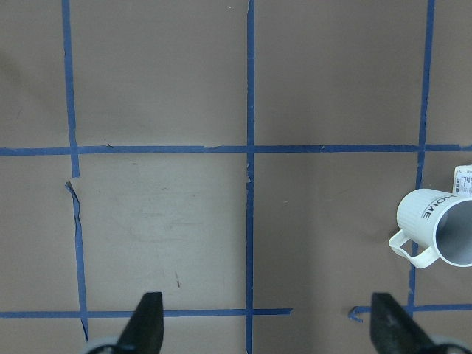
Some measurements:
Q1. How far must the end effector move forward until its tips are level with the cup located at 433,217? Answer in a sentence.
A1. To be level with the cup located at 433,217, the gripper must still advance 244 millimetres.

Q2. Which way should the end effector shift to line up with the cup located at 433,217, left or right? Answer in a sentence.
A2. With respect to the fingers, the cup located at 433,217 is located on the right.

